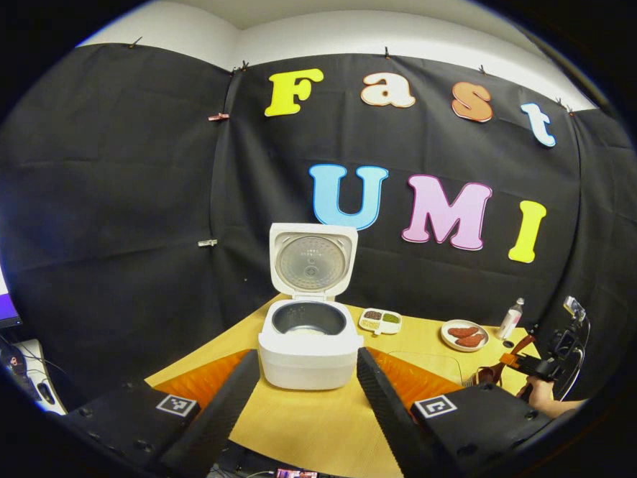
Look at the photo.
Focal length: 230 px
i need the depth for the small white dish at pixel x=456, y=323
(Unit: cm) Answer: 73.4 centimeters.
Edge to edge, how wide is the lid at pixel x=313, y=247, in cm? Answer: 23.5 centimeters.
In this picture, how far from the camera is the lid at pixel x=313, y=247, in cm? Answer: 63.5 centimeters.
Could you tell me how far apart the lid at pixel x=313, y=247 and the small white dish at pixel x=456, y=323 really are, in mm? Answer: 690 millimeters.
